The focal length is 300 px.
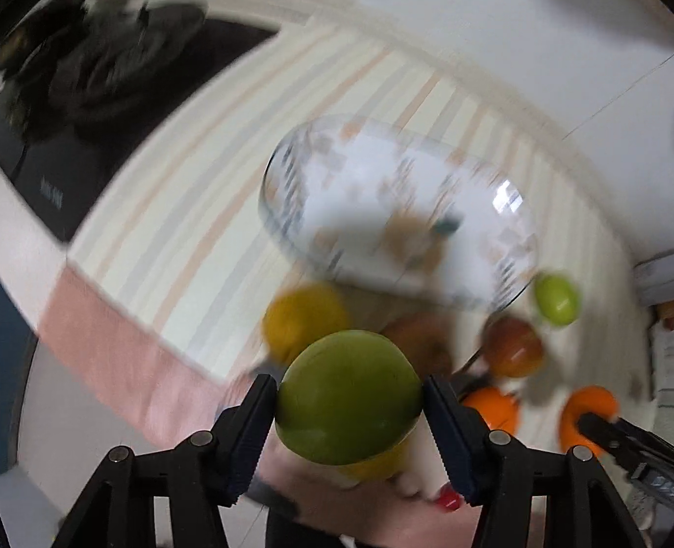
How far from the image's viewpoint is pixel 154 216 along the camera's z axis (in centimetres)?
24.6

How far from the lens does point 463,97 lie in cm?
36.0

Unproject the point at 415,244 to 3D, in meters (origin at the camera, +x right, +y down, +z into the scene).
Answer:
(0.074, -0.028, 0.275)

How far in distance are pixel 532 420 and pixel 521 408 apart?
2.7 cm

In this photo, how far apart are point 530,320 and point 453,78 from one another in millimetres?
351

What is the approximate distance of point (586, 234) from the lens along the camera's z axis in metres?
0.354

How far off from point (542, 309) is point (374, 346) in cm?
25.2

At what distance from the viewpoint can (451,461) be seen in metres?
0.078

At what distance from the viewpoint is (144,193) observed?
0.816 feet

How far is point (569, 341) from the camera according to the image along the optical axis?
0.984 ft

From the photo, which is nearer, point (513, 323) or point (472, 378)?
point (513, 323)

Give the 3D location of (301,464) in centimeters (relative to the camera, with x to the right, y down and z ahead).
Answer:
(-3.2, 16.1, 21.8)

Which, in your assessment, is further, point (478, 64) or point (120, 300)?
point (478, 64)

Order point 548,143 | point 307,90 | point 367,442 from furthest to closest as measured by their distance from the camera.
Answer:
point 548,143 > point 307,90 > point 367,442

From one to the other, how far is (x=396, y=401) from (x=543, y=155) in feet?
1.531

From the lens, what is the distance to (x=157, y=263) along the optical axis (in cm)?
23.7

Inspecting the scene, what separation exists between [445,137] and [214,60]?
316 mm

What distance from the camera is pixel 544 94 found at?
11.49 inches

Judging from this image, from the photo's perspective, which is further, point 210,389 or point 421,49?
point 421,49

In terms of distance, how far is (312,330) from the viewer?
19.4 centimetres

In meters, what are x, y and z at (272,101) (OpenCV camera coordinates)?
(-0.074, -0.198, 0.298)

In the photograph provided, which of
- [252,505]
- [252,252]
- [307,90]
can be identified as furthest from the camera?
[252,505]

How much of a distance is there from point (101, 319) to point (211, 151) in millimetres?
195
